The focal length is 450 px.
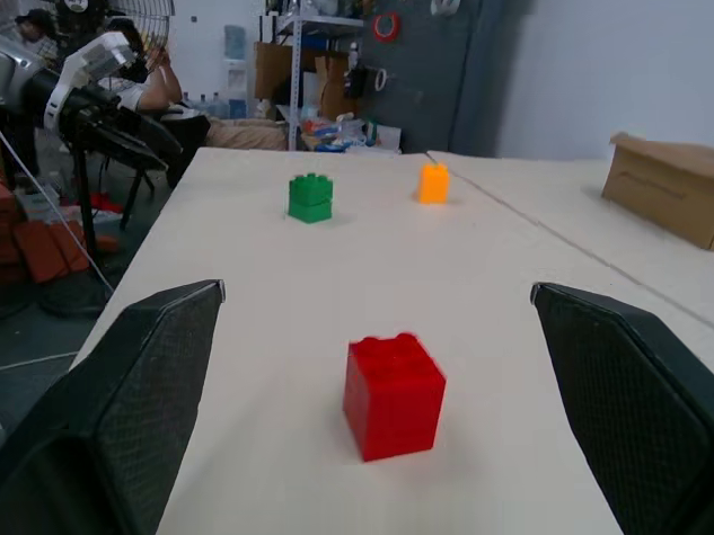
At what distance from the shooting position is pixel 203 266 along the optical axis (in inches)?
12.95

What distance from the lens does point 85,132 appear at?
1.324 feet

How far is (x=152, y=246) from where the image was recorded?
1.154ft

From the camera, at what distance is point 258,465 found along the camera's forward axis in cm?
17.3

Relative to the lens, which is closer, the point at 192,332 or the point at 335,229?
the point at 192,332

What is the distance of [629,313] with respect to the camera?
0.241 feet

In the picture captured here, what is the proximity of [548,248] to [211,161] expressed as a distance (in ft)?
1.471

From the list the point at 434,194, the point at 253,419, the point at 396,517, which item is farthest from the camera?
the point at 434,194

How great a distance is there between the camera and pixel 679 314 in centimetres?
31.4

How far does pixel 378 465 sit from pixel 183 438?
0.392 ft

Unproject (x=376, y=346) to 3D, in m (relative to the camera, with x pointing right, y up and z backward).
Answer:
(0.008, -0.033, -0.187)

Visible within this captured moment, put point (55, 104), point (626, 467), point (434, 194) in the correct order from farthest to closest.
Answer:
point (434, 194)
point (55, 104)
point (626, 467)

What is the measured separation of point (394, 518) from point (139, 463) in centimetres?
12.1

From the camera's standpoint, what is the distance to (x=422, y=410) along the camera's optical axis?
0.175 metres

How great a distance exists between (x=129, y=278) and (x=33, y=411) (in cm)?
27.3

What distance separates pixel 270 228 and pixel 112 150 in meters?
0.170

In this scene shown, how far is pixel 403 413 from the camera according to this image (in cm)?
17.3

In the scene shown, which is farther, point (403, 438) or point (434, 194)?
point (434, 194)

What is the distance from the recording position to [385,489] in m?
0.168

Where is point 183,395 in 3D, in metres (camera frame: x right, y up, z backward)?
(-0.030, -0.022, -0.078)

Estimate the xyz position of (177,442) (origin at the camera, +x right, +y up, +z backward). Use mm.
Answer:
(-30, -29, -74)

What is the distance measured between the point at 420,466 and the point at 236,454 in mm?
74
